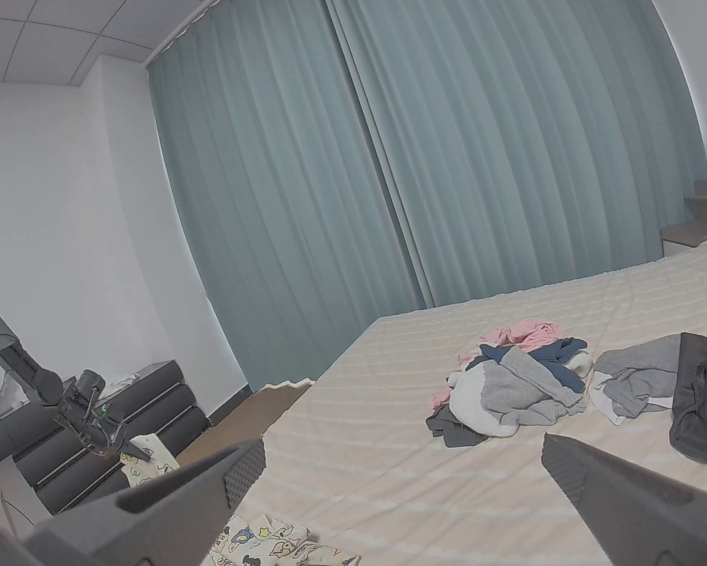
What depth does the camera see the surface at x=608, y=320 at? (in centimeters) 67.0 cm
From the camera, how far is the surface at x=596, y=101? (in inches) 39.7 in
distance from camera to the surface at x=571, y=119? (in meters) 1.088 m
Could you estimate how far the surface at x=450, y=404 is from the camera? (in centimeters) 56.4 cm
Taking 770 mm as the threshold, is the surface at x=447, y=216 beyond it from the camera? yes
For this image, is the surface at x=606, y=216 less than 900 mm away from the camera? no
